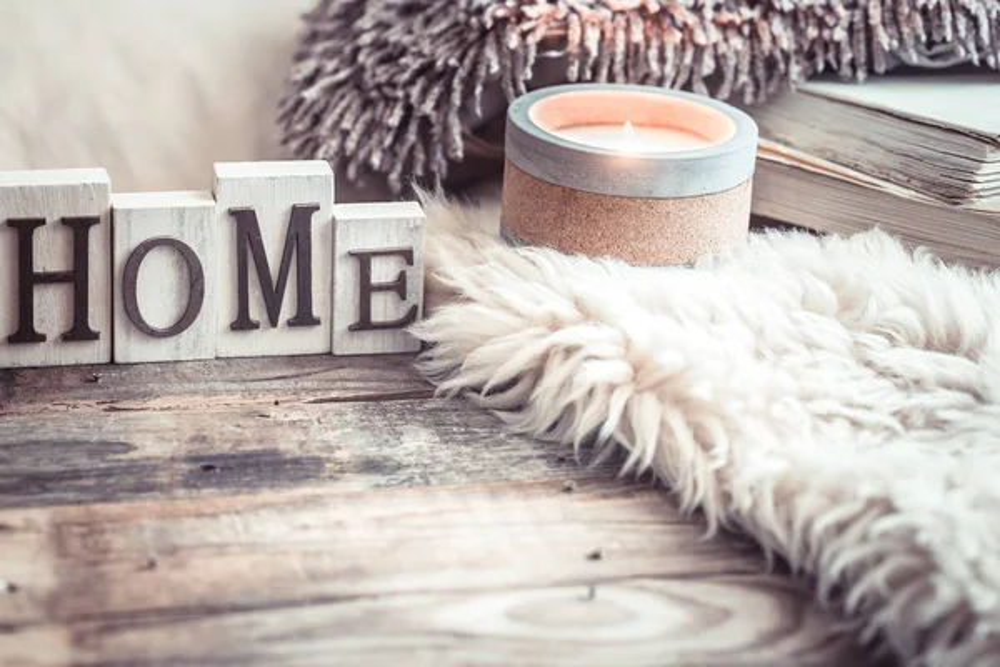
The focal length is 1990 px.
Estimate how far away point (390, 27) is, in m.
0.893
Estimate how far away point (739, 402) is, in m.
0.709
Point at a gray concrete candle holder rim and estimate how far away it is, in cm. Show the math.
Location: (632, 167)
Edges: (505, 140), (752, 160)
Apparent span = √((752 − 505)² + (160 − 140)²) = 248 px
Real span ≈ 9.7 cm
Distance = focal length × real span ÷ apparent span = 1990 × 9.7 ÷ 248 = 77.8 cm
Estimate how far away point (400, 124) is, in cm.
89.7
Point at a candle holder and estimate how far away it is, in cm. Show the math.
Location: (629, 174)
Edges: (505, 167), (752, 177)
Apparent span = √((752 − 505)² + (177 − 167)²) = 247 px
Real span ≈ 9.8 cm
Distance = focal length × real span ÷ apparent span = 1990 × 9.8 ÷ 247 = 79.0 cm
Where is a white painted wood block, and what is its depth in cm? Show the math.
Location: (282, 252)
Edges: (272, 356), (275, 162)
Apparent span = √((275 − 272)² + (356 − 162)²) = 194 px
Real span ≈ 7.6 cm
Distance = focal length × real span ÷ apparent span = 1990 × 7.6 ÷ 194 = 78.0 cm
